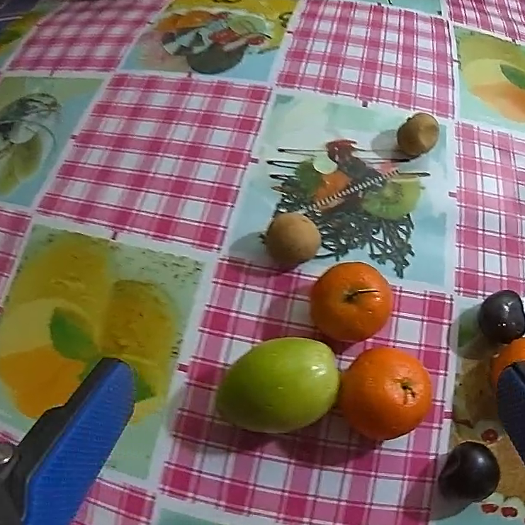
Estimate depth: the green apple.
16.1 centimetres
Verify: width of the green apple > 2 centimetres? (yes/no)
Yes
